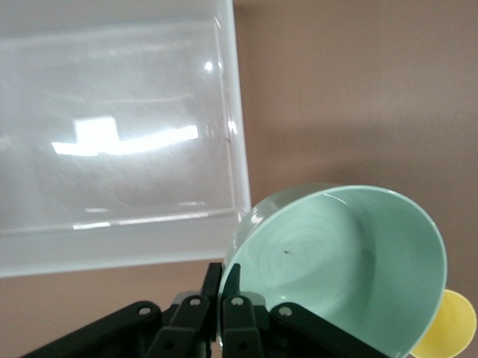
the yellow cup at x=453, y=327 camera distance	29.4 cm
